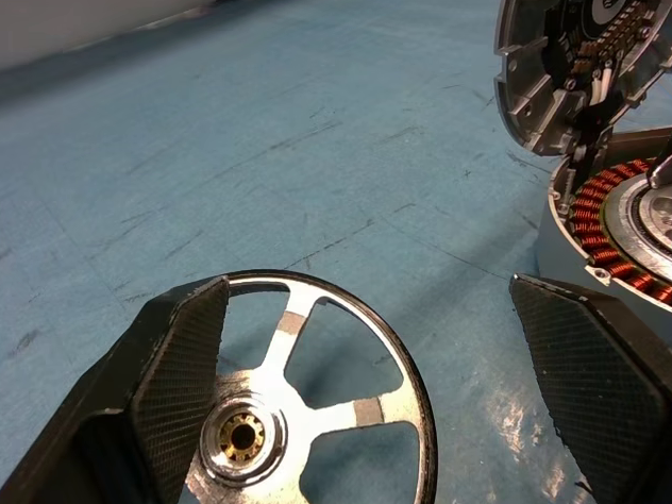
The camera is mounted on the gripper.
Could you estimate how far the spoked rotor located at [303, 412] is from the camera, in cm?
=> About 9.4 centimeters.
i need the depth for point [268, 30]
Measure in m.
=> Approximately 0.408 meters.
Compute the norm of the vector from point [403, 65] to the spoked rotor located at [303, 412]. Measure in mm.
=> The distance is about 275 millimeters.
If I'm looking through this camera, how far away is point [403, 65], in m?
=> 0.302 meters or so.
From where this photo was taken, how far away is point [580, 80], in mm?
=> Roughly 131 millimeters from the viewpoint.
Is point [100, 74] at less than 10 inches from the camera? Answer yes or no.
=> no
